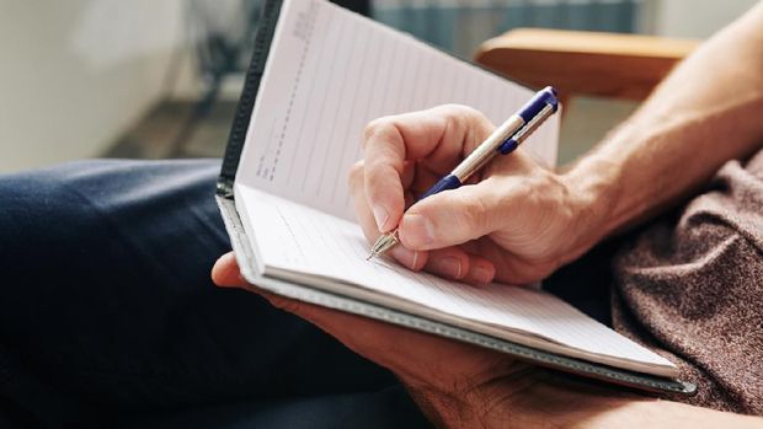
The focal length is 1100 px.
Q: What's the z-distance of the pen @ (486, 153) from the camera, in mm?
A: 514 mm.
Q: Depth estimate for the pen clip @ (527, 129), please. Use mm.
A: 519 mm.
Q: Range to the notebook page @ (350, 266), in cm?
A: 44.6 cm.
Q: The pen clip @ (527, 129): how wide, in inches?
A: 0.2 in.
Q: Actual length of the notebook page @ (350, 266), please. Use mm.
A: 196 mm.
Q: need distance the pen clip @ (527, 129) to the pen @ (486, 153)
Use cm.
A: 2.4 cm.
